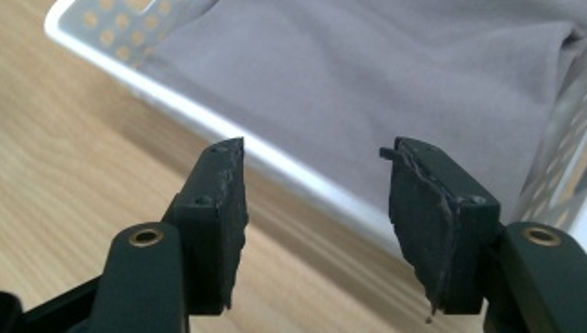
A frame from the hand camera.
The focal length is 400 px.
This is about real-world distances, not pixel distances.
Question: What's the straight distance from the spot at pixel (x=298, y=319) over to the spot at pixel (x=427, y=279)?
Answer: approx 12.1 centimeters

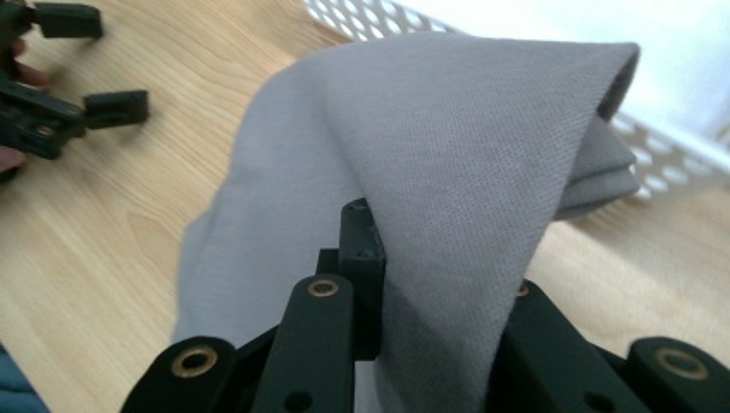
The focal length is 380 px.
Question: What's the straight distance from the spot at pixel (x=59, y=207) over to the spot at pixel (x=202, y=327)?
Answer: approx 16.3 centimeters

